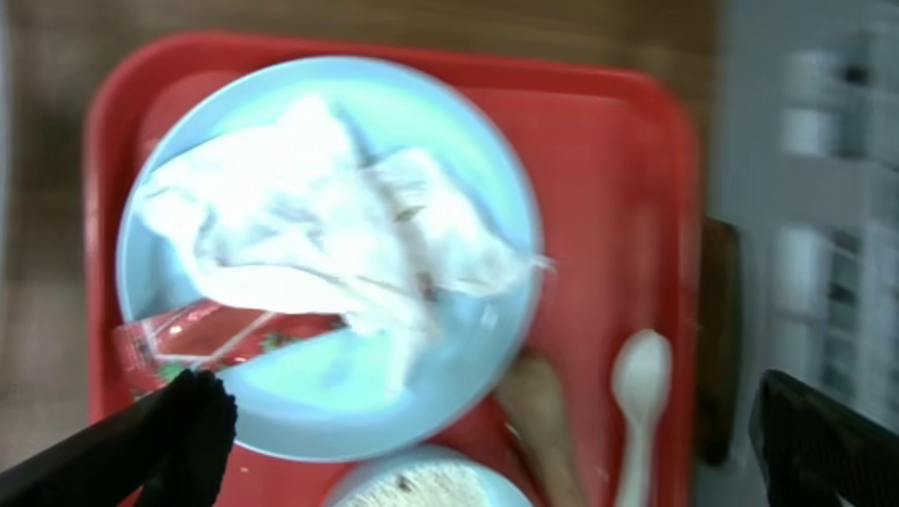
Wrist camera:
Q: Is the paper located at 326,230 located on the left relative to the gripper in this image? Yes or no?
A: yes
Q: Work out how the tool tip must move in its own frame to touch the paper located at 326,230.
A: left 7.9 centimeters, down 5.4 centimeters, forward 16.0 centimeters
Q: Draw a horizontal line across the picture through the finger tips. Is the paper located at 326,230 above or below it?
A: above
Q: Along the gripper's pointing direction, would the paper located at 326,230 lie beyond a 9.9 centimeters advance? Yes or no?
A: yes
